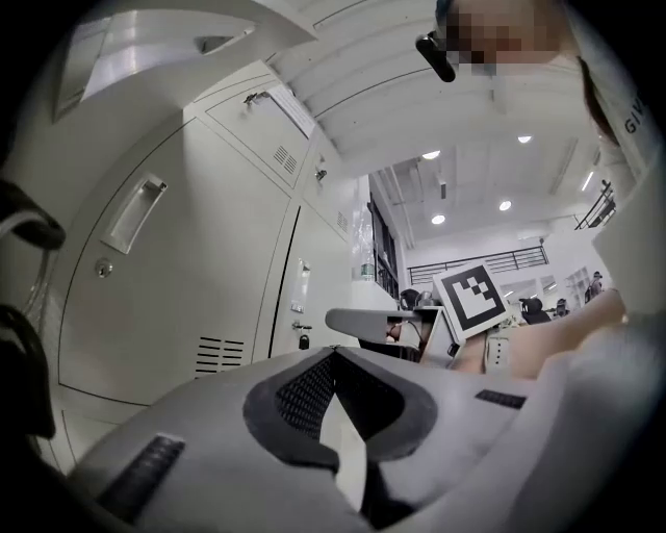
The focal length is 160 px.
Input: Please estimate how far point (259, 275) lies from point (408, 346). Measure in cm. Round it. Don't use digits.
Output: twenty-four centimetres
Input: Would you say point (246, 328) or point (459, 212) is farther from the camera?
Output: point (459, 212)
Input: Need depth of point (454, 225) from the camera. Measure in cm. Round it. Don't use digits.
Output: five hundred four centimetres
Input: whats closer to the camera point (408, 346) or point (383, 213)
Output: point (408, 346)
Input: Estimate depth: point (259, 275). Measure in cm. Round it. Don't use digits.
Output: twenty-six centimetres
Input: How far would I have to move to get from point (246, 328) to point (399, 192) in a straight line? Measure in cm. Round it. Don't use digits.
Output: five hundred eleven centimetres
